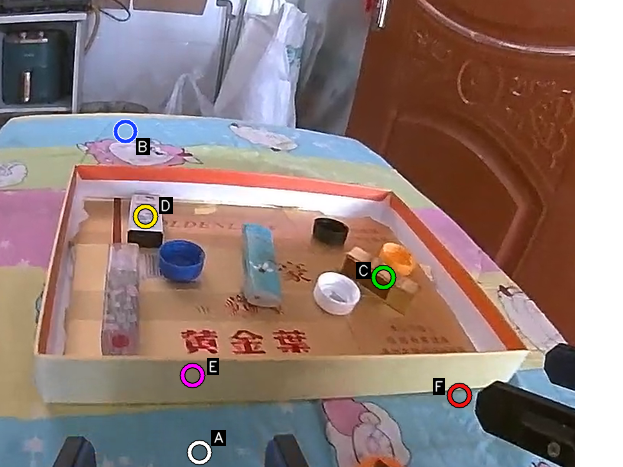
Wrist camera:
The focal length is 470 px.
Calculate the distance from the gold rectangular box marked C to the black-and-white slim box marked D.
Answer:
7.1 in.
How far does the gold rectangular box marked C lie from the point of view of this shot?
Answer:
13.3 in.
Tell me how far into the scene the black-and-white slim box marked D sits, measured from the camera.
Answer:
13.3 in.
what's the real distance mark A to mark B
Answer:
18.3 in.
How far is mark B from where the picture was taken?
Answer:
22.2 in.
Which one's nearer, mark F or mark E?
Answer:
Mark E.
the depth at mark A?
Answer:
7.7 in.
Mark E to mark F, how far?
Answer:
6.9 in.
